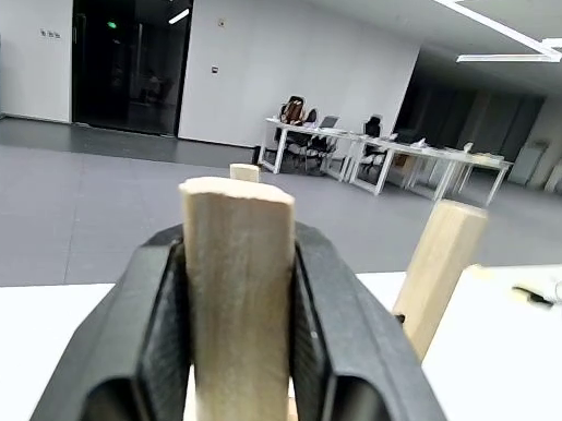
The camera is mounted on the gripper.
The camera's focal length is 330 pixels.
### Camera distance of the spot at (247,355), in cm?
7.9 cm

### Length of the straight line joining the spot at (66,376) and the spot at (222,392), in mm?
39 mm

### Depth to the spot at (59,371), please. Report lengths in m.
0.058 m

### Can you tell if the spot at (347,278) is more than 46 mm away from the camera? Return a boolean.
true

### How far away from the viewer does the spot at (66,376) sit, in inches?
2.2 in

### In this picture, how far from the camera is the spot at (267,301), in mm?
76 mm

